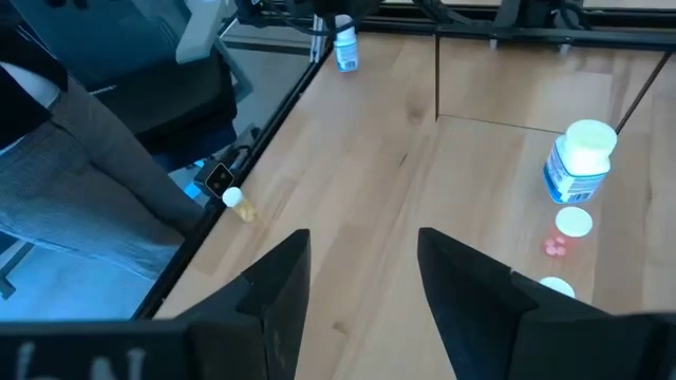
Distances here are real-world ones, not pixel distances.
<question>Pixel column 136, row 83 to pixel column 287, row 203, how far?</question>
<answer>96 cm</answer>
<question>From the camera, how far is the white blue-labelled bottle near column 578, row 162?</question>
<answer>32 cm</answer>
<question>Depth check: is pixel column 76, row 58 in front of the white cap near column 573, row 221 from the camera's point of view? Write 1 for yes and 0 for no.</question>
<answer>0</answer>
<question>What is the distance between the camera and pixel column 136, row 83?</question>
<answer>115 cm</answer>
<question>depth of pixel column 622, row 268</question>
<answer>36 cm</answer>
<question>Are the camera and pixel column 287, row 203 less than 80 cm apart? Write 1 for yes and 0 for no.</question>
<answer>1</answer>
